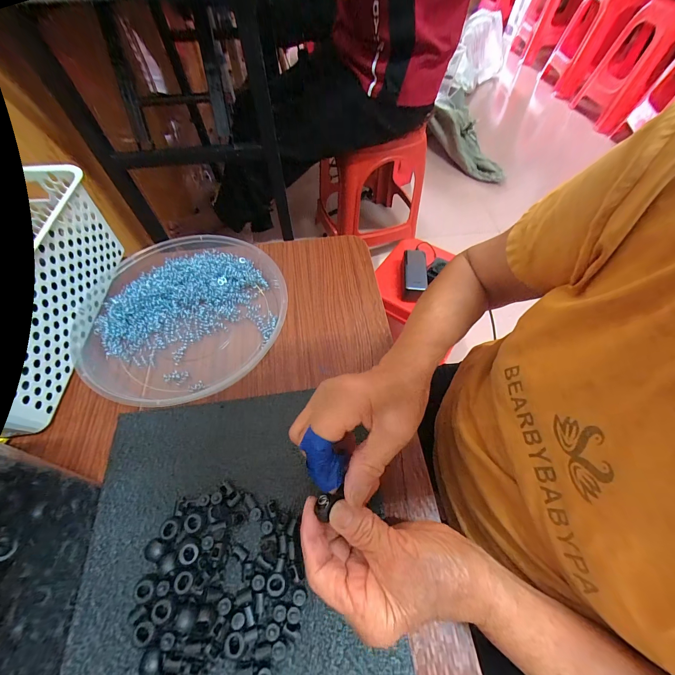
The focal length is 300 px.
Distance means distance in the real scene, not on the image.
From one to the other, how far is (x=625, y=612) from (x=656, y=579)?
0.036m

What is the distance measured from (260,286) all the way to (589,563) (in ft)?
1.318

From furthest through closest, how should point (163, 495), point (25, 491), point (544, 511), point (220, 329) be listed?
point (220, 329), point (163, 495), point (544, 511), point (25, 491)

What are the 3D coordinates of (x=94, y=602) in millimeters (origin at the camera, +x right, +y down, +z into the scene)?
(-188, 205, 230)

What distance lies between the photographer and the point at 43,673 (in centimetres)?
20.0

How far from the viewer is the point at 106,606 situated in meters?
0.228

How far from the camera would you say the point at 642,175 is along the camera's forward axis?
17.9 centimetres

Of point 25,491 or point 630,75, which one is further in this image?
point 630,75

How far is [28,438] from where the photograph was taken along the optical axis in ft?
0.986

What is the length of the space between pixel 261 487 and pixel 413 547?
14.4 centimetres

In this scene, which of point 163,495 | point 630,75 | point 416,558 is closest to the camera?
point 416,558

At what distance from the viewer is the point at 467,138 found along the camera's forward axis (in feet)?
4.666

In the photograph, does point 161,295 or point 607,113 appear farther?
point 607,113

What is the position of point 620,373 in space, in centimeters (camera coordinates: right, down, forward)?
(17.9, 2.3, 18.8)

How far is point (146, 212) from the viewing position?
750 millimetres

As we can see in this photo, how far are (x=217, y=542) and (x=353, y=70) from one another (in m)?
0.854

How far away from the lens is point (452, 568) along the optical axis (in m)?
0.180

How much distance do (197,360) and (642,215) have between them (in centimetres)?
39.9

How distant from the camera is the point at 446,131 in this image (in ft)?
4.707

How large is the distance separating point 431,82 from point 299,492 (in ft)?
2.954

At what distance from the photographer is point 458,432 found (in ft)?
1.050

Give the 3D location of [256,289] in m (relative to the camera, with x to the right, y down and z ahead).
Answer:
(-0.108, -0.064, 0.394)

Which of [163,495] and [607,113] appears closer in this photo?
[163,495]
